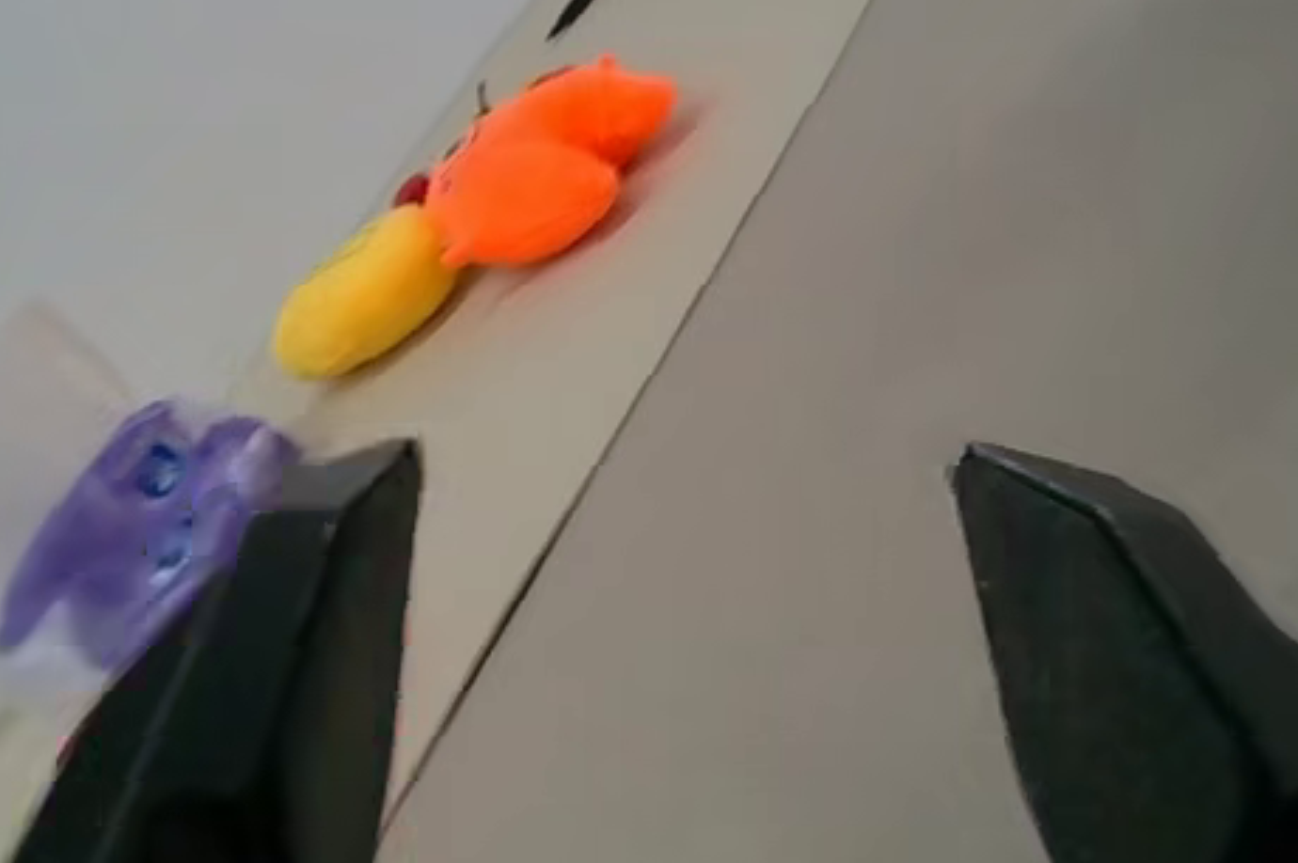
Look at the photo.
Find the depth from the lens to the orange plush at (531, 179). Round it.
42 centimetres
